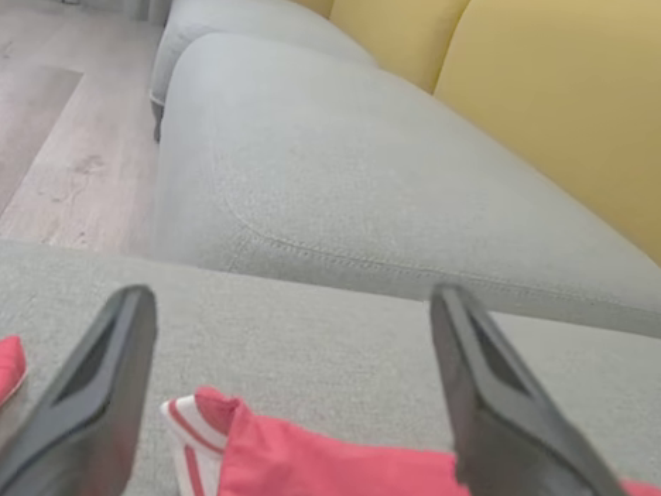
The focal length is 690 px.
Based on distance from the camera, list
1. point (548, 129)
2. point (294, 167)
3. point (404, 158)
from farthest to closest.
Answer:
point (548, 129)
point (404, 158)
point (294, 167)

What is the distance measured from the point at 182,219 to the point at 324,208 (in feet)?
0.526

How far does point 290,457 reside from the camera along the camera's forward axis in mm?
215

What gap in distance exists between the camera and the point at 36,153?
147.8 centimetres

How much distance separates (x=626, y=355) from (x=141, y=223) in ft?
3.332

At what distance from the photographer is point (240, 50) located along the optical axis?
128.0 cm

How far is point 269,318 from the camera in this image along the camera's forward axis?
379 mm

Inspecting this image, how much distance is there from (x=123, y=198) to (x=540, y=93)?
32.68 inches

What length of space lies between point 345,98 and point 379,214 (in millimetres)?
447

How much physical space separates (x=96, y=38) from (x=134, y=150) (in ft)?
4.363

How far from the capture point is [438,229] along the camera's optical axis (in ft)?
2.230

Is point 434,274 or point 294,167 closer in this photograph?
point 434,274

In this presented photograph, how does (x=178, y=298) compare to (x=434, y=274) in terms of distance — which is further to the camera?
(x=434, y=274)

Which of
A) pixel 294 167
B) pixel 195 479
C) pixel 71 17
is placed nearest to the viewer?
pixel 195 479

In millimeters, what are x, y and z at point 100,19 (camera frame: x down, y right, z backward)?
(-1062, -1063, -3138)

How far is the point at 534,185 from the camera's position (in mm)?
928

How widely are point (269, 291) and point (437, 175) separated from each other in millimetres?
424

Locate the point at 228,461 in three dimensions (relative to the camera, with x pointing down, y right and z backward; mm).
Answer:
(63, -30, -203)

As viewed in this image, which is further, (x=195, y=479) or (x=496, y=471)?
(x=195, y=479)

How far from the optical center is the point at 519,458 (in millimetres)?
79

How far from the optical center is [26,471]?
6.9 cm

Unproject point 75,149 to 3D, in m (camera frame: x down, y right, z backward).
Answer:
(-0.230, -0.594, -1.576)

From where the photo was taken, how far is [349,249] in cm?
61.8
